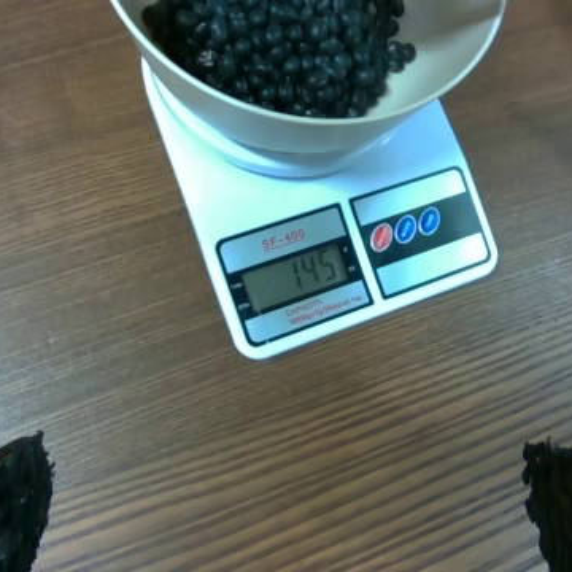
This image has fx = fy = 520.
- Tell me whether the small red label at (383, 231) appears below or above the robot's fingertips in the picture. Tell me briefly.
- The small red label at (383, 231) appears above the robot's fingertips in the picture.
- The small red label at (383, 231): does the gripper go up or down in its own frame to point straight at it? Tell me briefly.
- Go down.
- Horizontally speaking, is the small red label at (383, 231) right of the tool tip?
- Yes.
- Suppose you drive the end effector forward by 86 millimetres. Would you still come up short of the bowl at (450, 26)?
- Yes.
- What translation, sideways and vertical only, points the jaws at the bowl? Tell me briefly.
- Roughly 71 millimetres to the right and 76 millimetres up.
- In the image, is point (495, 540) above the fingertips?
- No.
